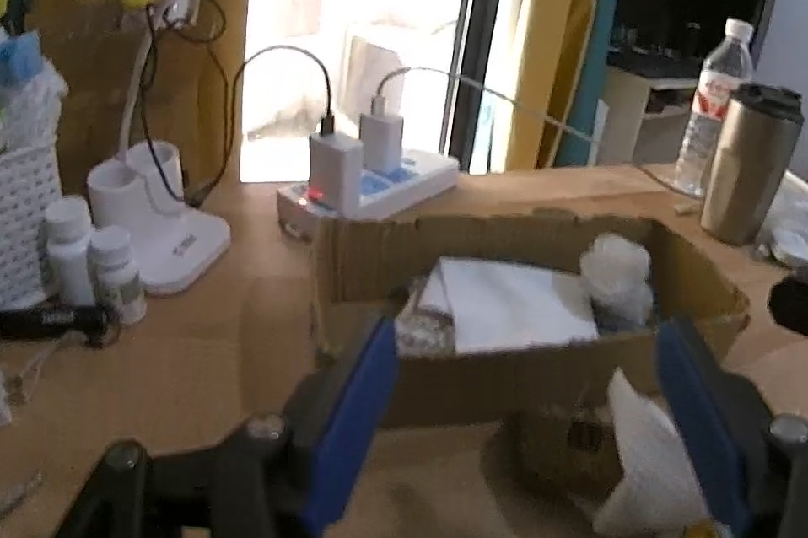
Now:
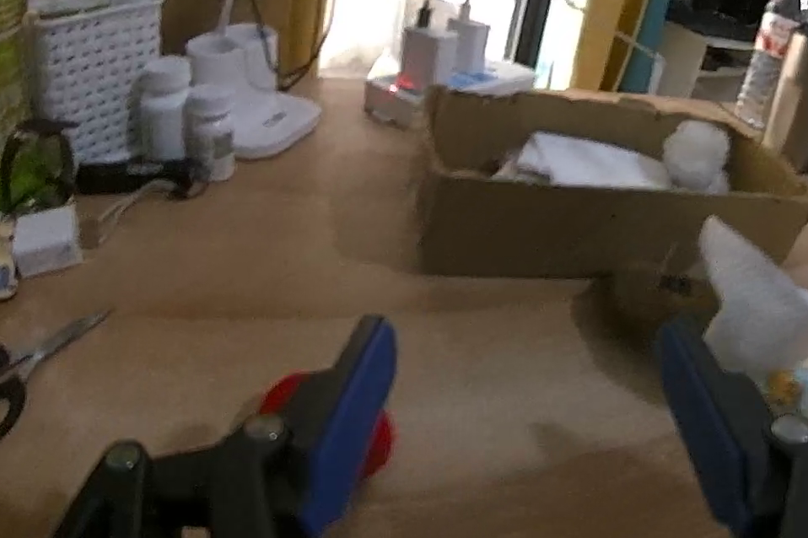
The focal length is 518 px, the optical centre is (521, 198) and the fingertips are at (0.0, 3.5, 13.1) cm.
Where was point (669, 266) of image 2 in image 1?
[582, 405]
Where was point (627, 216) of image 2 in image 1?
[531, 370]
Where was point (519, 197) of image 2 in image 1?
[414, 367]
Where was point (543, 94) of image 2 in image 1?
[450, 211]
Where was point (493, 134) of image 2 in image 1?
[400, 261]
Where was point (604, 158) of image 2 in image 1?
[514, 286]
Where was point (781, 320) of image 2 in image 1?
[684, 490]
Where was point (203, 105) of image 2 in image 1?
[104, 256]
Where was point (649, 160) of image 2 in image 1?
[565, 278]
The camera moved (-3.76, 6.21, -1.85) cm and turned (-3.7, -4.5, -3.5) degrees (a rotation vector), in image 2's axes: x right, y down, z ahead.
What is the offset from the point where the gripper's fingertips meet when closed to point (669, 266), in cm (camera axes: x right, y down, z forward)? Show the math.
Same point in image 1: (582, 405)
Lens distortion: too large to triangulate
Depth ≈ 31.7 cm
Right of the camera ≈ 9.3 cm
Down from the camera ≈ 4.3 cm
Offset = (right, down, depth) - fingertips = (9.3, 4.3, 31.7) - (0.0, 3.5, 13.1) = (9.3, 0.8, 18.6) cm
Between the fingers? no
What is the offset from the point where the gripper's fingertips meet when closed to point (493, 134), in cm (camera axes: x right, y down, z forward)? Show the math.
Same point in image 1: (400, 261)
Lens distortion: small
Corrected for the turn = (400, 261) rotated by (3.7, 4.5, 3.5) degrees = (440, 220)
Disparity in y = 220 - 134 = 86 px
Pixels from centre = 220 - 198 = 22 px
Depth = (focal length × move down - pixels from centre × move ahead) / disparity = (518 × 6.21 - 22 × (-1.85)) / 86 = (3216.78 - (-40.7)) / 86 = 3257.48 / 86 = 37.9 cm
Right of the camera = (x - centre x) × depth / focal length = (493 - 521) × 37.9 / 518 = -2.0 cm
Down from the camera = (y - centre y) × depth / focal length = (134 - 198) × 37.9 / 518 = -4.7 cm
Offset = (right, down, depth) - fingertips = (-2.0, -4.7, 37.9) - (0.0, 3.5, 13.1) = (-2.0, -8.2, 24.8) cm
Between the fingers? no
